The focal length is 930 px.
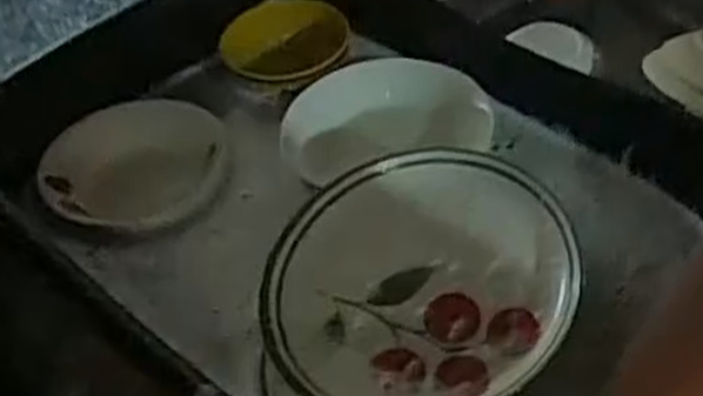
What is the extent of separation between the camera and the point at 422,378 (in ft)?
1.958

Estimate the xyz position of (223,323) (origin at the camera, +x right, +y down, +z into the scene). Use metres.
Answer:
(-0.086, 0.086, 0.645)

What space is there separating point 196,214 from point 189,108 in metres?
0.145

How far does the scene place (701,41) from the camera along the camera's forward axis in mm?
853

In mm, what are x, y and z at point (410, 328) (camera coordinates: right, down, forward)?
(40, 88, 625)

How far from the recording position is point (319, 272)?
64.9 cm

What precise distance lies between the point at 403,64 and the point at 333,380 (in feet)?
1.034

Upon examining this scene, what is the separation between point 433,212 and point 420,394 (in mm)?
139

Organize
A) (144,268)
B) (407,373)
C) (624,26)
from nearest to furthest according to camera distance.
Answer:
(407,373) < (144,268) < (624,26)

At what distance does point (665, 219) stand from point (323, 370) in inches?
10.51

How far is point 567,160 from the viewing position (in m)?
0.709

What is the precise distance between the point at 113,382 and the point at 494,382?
0.239 m

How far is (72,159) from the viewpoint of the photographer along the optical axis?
0.798 meters

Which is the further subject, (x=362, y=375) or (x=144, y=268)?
(x=144, y=268)

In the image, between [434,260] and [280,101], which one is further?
[280,101]

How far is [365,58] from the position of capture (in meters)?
0.820

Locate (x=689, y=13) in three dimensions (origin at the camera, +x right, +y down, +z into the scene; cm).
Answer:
(39.6, -21.8, 106.7)

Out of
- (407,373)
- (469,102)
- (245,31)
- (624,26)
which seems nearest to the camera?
(407,373)

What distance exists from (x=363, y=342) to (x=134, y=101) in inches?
12.92

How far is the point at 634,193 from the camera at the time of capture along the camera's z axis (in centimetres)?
68.6

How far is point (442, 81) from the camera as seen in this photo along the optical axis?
2.597ft

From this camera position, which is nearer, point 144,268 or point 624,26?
point 144,268

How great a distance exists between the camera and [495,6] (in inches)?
41.41
